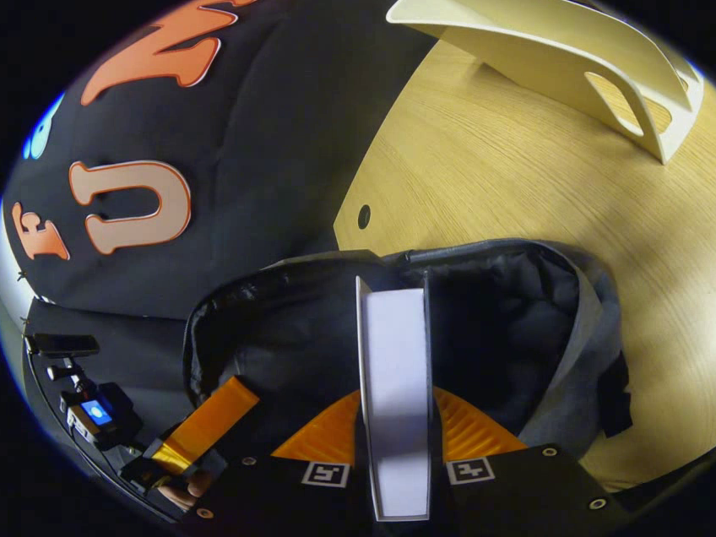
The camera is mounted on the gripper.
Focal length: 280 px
Prompt: If I'm looking through this camera, how far away is the book at pixel (397, 393) in cm?
Response: 10.9

Prompt: Would point (485, 91) be farther from the viewpoint than point (478, 349)? Return a boolean.
Response: True

Prompt: Need depth of point (601, 263) from the camera. (Unit: cm)
Response: 15.0

Prompt: Estimate how far from the lens point (189, 180) is. (Unit: cm)
Response: 44.9

Prompt: Checking: how far is point (478, 349) from the book at pixel (397, 393) in cm?
Response: 13.9

Prompt: Distance from camera to point (436, 190) minus distance to point (537, 207): what is it in cm?
Response: 14.4

